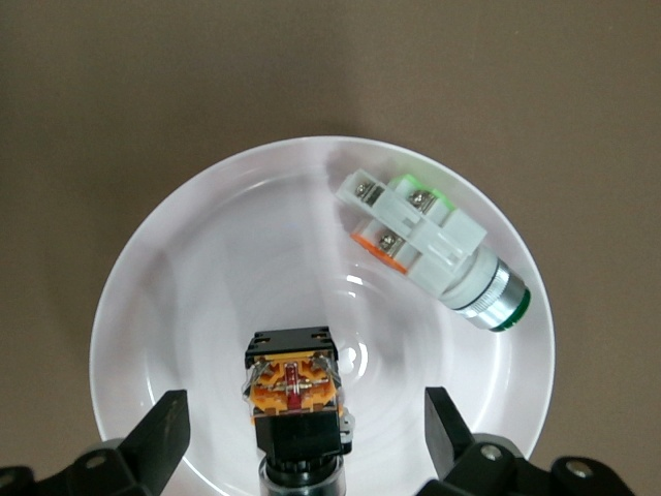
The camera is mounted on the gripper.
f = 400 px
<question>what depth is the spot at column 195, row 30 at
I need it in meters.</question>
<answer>0.159</answer>
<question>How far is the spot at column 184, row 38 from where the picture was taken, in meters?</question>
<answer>0.159</answer>
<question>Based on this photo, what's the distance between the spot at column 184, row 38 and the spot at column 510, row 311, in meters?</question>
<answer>0.165</answer>
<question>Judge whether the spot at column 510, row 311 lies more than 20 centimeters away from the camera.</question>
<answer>Nope.</answer>
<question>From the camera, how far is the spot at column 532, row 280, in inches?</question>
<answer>6.2</answer>
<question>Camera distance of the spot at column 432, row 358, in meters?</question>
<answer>0.177</answer>
